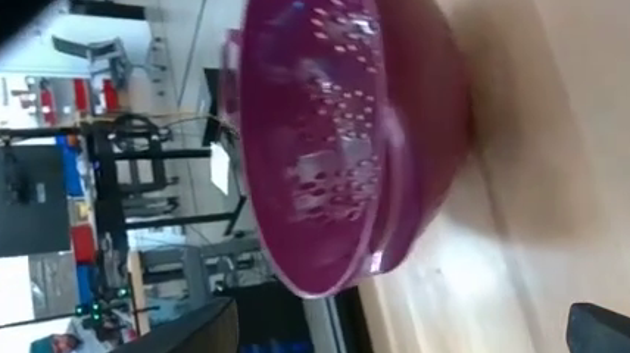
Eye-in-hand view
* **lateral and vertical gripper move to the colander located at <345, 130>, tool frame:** left 0.019 meters / up 0.024 meters
